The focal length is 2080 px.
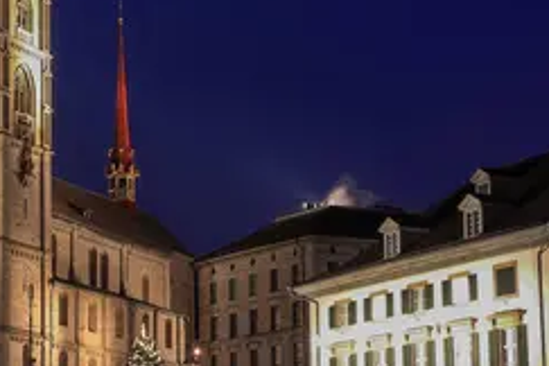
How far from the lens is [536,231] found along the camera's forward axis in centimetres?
7857

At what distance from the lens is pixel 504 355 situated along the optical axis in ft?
262

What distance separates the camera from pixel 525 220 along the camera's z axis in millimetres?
80304

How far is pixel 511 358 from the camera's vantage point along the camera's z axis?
79504 millimetres
